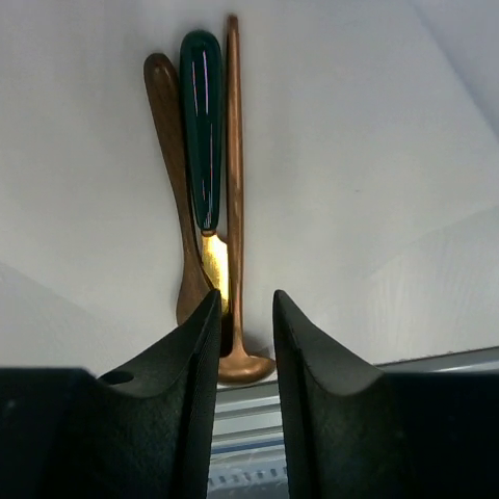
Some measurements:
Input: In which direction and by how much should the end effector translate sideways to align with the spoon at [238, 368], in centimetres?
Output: left by 0.6 cm
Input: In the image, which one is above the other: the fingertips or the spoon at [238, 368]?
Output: the fingertips
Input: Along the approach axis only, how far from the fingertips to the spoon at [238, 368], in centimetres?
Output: roughly 2.0 cm
